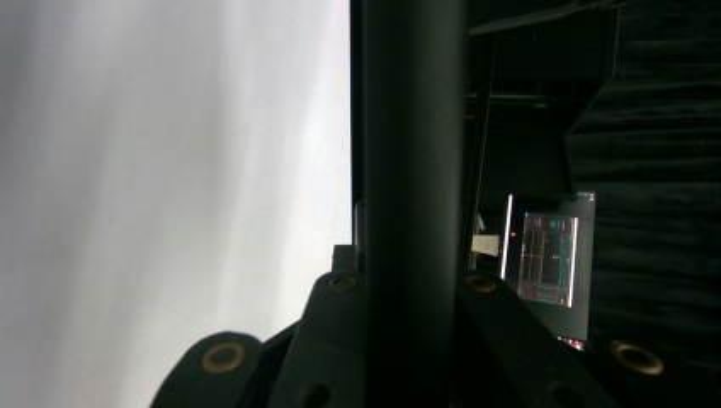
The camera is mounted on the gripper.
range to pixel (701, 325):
191.3cm.
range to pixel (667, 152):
198.5cm.
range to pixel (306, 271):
27.1cm.
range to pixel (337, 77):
28.5cm.
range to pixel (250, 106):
18.7cm.
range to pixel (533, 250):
155.0cm.
